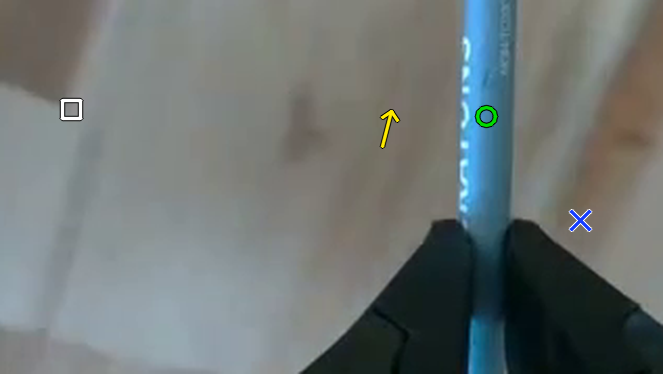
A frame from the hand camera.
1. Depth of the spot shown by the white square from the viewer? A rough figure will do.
Around 116 mm.
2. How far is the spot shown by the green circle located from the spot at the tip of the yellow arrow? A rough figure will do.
Around 30 mm.
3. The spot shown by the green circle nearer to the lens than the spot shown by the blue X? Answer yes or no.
Yes.
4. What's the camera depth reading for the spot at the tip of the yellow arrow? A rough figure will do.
Around 120 mm.
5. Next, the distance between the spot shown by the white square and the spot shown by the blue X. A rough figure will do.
Around 93 mm.
